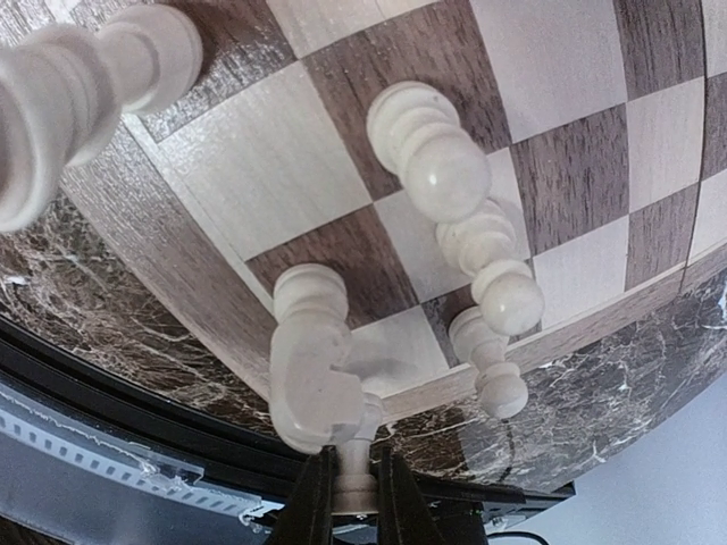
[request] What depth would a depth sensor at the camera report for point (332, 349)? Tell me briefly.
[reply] About 6.7 cm from the camera.
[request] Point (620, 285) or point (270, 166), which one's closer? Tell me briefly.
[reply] point (270, 166)
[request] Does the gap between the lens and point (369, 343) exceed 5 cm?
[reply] yes
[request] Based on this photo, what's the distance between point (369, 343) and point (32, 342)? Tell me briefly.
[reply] Somewhere around 14.0 cm.
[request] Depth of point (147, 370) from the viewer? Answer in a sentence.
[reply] Point (147, 370) sits about 13.7 cm away.
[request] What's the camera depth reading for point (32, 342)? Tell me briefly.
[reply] 12.2 cm or so.
